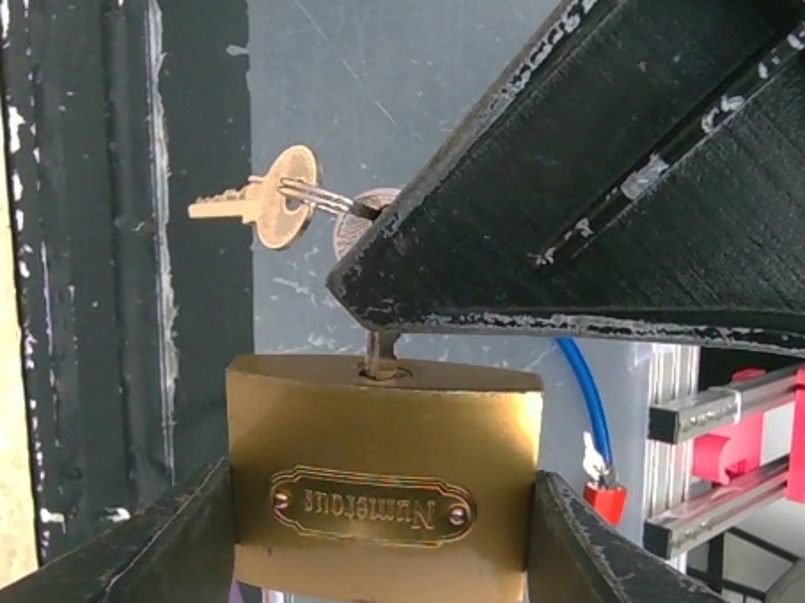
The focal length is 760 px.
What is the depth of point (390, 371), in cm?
13.5
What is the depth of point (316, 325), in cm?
42.3
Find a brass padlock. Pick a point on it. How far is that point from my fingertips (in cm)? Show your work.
Where the fingertips would meet: pixel (381, 485), depth ~ 14.8 cm
Brass padlock: pixel (382, 442), depth ~ 13.3 cm
Ahead = object depth - fingertip depth = 13.3 - 14.8 = -1.5 cm
Right of the fingertips ~ 0.1 cm
Down from the fingertips ~ -1.0 cm
Distance = sqrt(ahead**2 + right**2 + down**2) = sqrt((-1.5)**2 + 0.1**2 + (-1.0)**2) = 1.8 cm
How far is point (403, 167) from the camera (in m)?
0.452
